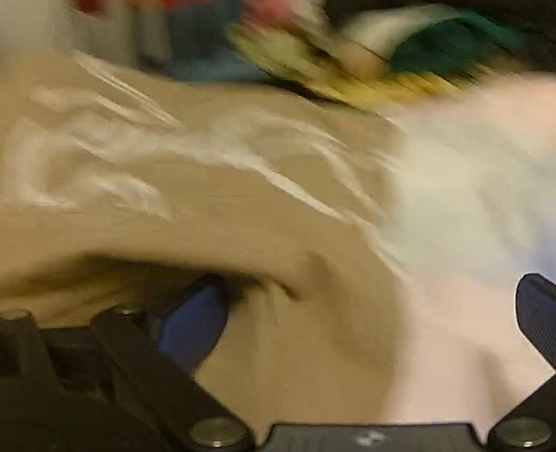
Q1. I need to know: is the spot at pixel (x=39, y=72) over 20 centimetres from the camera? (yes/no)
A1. yes

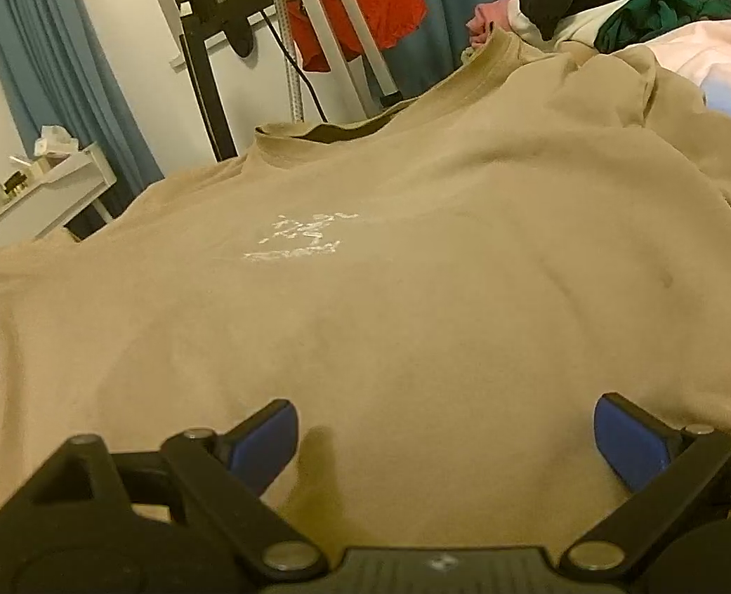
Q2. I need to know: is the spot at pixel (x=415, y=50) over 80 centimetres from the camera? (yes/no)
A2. yes

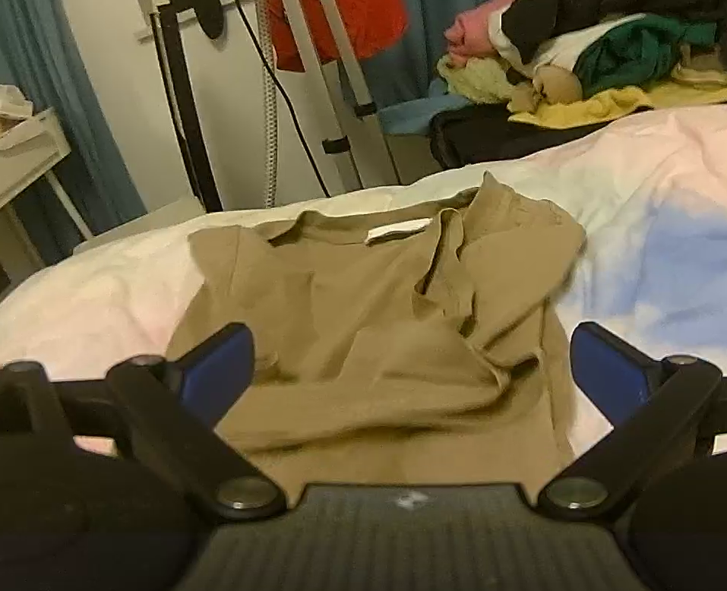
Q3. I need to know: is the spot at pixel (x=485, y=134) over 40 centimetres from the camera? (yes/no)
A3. yes

